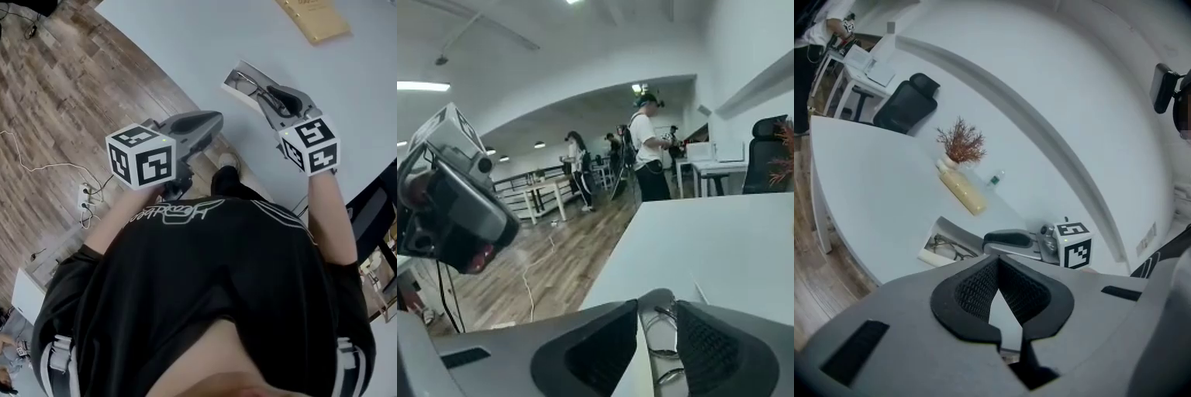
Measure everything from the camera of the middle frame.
**Question:** I'd like the distance from the camera to pixel x=576, y=221.
**Answer:** 315 cm

**Question:** Depth of pixel x=592, y=256 from the viewer?
**Answer:** 185 cm

**Question:** Is pixel x=753, y=205 nearer the camera than pixel x=672, y=114, or is it the reverse?
**Answer:** pixel x=753, y=205

**Question:** How far is pixel x=576, y=218 from me, looking through this camera?
**Answer:** 327 cm

